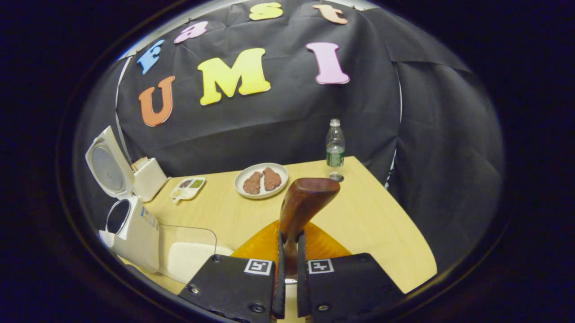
Q: Which is at less depth: the point at (229, 208) or the point at (283, 96)?
[A] the point at (229, 208)
[B] the point at (283, 96)
A: A
Q: Given the point at (397, 170) and the point at (271, 75), return the one farther from the camera.
[A] the point at (271, 75)
[B] the point at (397, 170)
A: B
Q: Tell me how far into the scene the point at (188, 132) sits, measured from the camera.
[A] 60 cm
[B] 32 cm
A: A
Q: Quick one: depth of the point at (180, 125)?
[A] 57 cm
[B] 101 cm
A: A
Q: Camera distance of the point at (224, 176)?
[A] 59 cm
[B] 229 cm
[C] 116 cm
A: A
Q: Estimate how far the point at (271, 75) lies from the point at (188, 132) in the physical scene.
[A] 115 cm
[B] 52 cm
A: B
